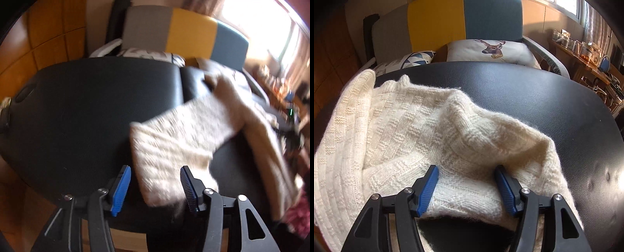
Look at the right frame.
Any idea how far the surface at (x=504, y=205) is from the cream sweater at (x=430, y=136) (centimetres)? Round it. The distance separating the surface at (x=504, y=205) and the cream sweater at (x=430, y=136) is roughly 11 centimetres.
Determine whether the cream sweater at (x=430, y=136) or the surface at (x=504, y=205) is closer to the camera. From the camera's viewpoint, the closer of the cream sweater at (x=430, y=136) and the surface at (x=504, y=205) is the surface at (x=504, y=205).
Of the surface at (x=509, y=183) and the surface at (x=381, y=109), which sits deeper in the scene? From the camera's viewpoint, the farther of the surface at (x=509, y=183) and the surface at (x=381, y=109) is the surface at (x=381, y=109).
The surface at (x=388, y=104) and the surface at (x=475, y=165): distance (centimetres)? Round it. The straight-line distance between the surface at (x=388, y=104) and the surface at (x=475, y=165) is 17 centimetres.
Is the surface at (x=388, y=104) more distant from the camera than 40 centimetres? Return a boolean. false
